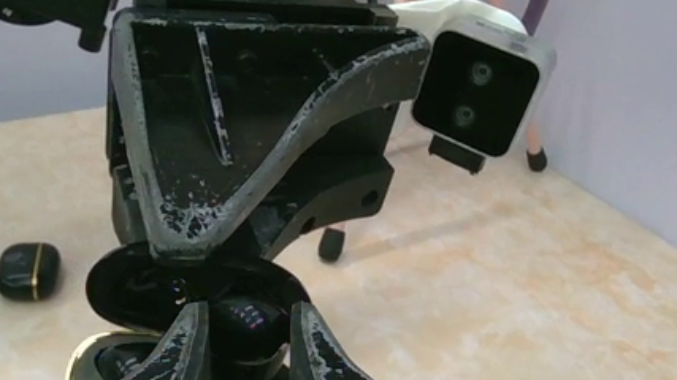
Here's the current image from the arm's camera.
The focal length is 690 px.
How far must I push the gripper forward so the fingertips line up with the tiny black earbud located at (x=27, y=263) (metres)? Round it.
=> Close to 0.22 meters.
Give the lateral move that would center the gripper on the tiny black earbud located at (x=27, y=263). Answer in metres. Round it.
=> I'd say 0.17 meters to the left.
